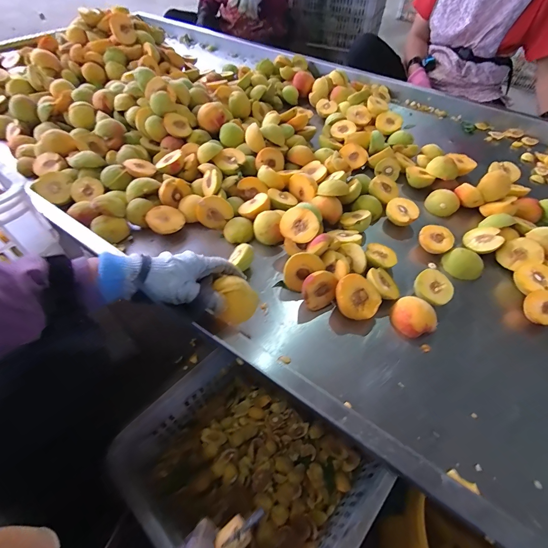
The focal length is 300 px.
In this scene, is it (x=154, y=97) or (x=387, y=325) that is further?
(x=154, y=97)

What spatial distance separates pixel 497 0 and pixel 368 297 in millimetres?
1170

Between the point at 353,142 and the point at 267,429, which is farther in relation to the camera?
the point at 353,142

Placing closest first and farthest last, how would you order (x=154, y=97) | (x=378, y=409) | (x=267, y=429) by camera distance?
(x=378, y=409) < (x=267, y=429) < (x=154, y=97)

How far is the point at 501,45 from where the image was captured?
101.4 cm

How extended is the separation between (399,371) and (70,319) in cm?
43.0

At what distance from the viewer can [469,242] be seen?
590 millimetres

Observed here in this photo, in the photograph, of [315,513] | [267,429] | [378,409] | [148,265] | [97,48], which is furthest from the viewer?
[97,48]

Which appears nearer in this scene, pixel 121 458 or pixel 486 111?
pixel 121 458

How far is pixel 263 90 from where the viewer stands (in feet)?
2.947

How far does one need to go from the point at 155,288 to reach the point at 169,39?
1.514 m

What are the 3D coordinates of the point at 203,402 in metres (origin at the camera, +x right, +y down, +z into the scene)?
(-0.150, 0.272, 0.633)

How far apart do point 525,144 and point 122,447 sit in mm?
1228

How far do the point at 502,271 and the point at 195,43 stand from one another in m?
1.486

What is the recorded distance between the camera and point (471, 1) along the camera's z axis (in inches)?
39.07

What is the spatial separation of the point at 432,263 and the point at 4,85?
3.934 feet

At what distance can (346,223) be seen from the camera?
0.597 meters

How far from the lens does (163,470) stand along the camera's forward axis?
584mm

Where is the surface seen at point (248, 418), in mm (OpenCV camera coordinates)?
(-56, 316, 657)

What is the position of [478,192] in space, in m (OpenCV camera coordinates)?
(0.441, -0.175, 0.645)

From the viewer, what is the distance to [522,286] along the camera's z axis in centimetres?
51.6

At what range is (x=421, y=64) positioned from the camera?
3.776ft

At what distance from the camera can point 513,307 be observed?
20.96 inches
